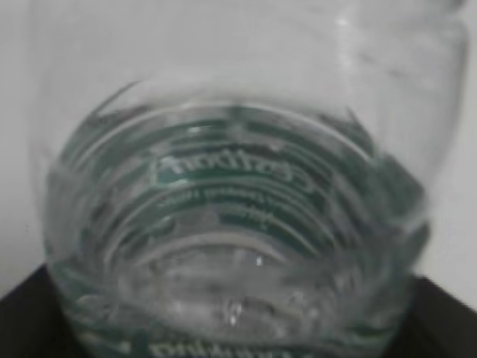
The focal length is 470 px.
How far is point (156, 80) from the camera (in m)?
0.297
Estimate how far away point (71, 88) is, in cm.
28.6
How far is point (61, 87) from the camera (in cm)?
28.7
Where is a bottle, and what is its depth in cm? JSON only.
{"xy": [247, 59], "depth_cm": 32.8}
